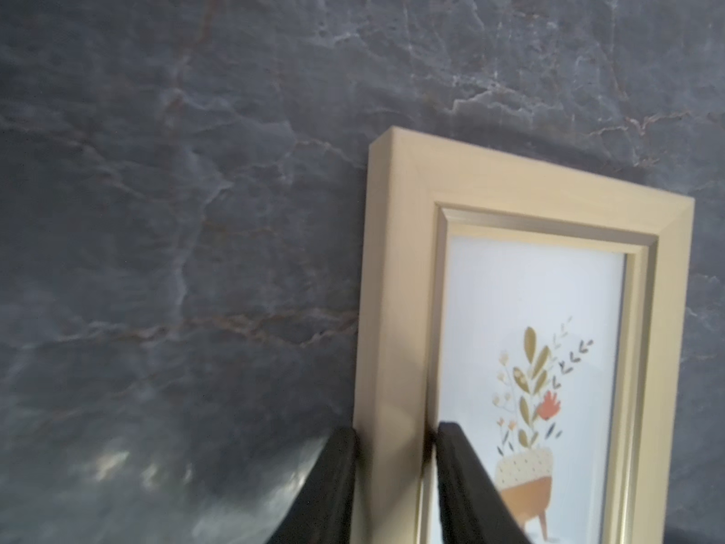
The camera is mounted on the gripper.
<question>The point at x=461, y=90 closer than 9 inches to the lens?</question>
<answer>Yes.</answer>
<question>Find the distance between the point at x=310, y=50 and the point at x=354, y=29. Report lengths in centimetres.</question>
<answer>1.7</answer>
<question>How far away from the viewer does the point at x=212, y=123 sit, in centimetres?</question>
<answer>9.0</answer>
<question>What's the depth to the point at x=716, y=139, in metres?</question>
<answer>0.152</answer>
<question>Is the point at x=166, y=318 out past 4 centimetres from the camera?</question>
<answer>Yes.</answer>
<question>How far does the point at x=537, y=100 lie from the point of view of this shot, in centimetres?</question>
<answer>11.8</answer>
